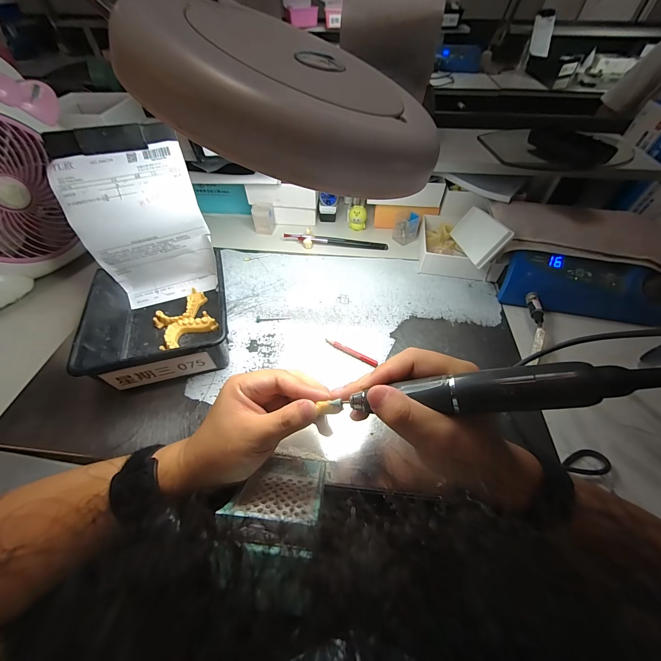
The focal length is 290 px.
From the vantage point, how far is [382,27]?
0.425 m

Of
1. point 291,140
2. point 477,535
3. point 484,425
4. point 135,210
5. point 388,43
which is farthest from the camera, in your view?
point 388,43

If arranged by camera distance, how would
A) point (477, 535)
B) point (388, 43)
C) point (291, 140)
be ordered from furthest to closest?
point (388, 43)
point (477, 535)
point (291, 140)

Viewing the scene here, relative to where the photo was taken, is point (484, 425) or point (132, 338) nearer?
point (484, 425)

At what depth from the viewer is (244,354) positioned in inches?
15.19

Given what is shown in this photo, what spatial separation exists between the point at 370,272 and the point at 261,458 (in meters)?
0.349

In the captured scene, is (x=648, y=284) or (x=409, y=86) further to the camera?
(x=409, y=86)

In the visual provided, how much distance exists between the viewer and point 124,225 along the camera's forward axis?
14.22 inches

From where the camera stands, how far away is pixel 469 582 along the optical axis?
0.927 feet

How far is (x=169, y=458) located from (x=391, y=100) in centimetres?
32.8

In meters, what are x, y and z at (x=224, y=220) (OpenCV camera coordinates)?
(-0.217, -0.225, 0.587)

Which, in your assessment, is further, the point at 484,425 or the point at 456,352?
the point at 456,352

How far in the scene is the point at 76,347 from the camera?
1.018 ft

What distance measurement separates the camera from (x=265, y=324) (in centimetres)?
41.6

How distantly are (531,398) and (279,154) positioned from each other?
0.640 ft

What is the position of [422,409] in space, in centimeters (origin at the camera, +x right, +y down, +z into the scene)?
(5.9, 5.1, 18.4)

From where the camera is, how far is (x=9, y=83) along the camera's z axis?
38.3cm

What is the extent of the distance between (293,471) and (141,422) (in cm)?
18.4

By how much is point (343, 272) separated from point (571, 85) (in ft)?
5.770

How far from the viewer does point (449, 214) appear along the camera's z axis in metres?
0.521

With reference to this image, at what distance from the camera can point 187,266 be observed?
1.413ft

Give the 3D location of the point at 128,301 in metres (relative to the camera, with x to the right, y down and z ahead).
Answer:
(-0.300, -0.043, 0.427)

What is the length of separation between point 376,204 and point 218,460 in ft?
1.640
